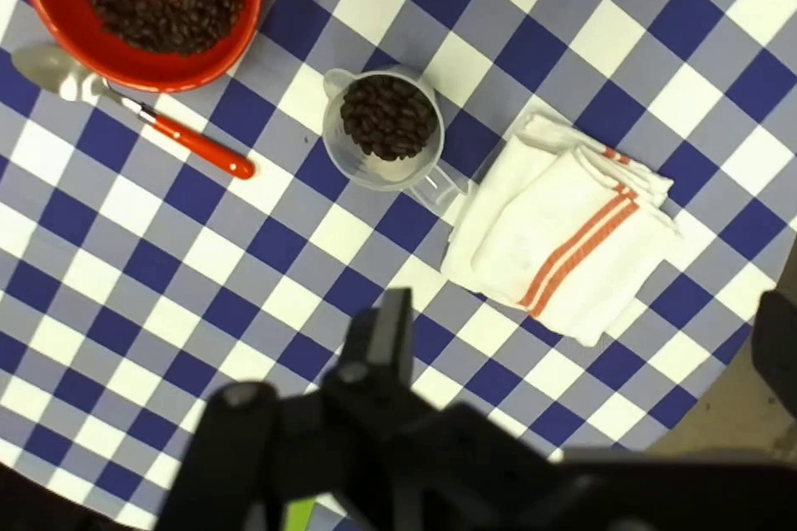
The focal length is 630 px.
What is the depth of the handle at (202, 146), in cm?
48.8
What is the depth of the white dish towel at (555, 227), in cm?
55.7
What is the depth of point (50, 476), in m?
0.677
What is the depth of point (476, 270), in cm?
53.7
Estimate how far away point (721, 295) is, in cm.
56.6
